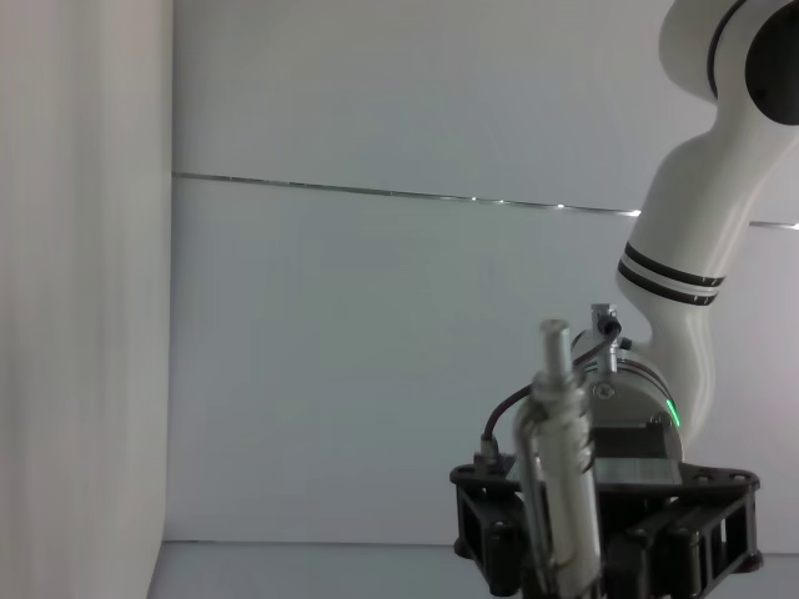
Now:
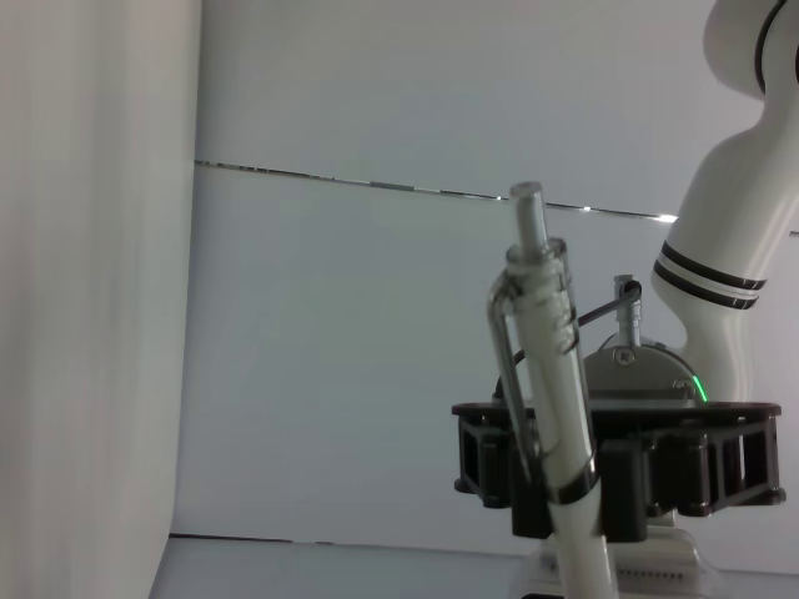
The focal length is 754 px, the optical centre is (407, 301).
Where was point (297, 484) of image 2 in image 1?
[286, 486]
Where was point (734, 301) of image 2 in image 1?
[695, 298]
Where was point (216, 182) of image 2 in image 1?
[195, 192]
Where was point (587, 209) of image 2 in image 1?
[560, 206]
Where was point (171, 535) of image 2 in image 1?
[164, 542]
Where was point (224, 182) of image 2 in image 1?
[203, 192]
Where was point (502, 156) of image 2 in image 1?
[475, 158]
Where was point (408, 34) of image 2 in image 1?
[379, 41]
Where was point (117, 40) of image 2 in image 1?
[93, 65]
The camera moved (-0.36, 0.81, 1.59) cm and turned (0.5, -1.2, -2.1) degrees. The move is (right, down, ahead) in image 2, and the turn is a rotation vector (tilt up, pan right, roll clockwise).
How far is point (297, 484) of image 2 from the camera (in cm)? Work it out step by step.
Match in image 1: (286, 486)
Lens distortion: small
Corrected for the turn = (286, 486) rotated by (-0.5, 1.2, 2.1) degrees = (295, 488)
Shift in y = 488 − 484 = 4 px, too small to triangulate
Depth ≈ 80.9 cm
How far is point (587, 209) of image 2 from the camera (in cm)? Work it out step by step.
Match in image 1: (560, 206)
Lens distortion: small
Corrected for the turn = (560, 206) rotated by (-0.5, 1.2, 2.1) degrees = (580, 218)
Shift in y = 218 − 209 = 9 px, too small to triangulate
Depth ≈ 74.2 cm
